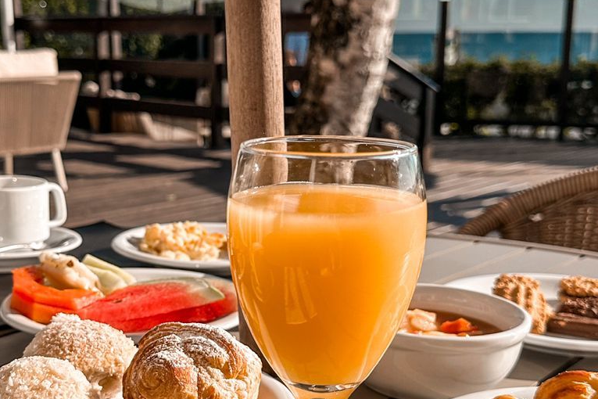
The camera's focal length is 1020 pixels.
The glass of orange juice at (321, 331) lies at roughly 43.2 cm from the camera.
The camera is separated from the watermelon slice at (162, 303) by 65.4 cm.
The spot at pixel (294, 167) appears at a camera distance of 42.3 cm.
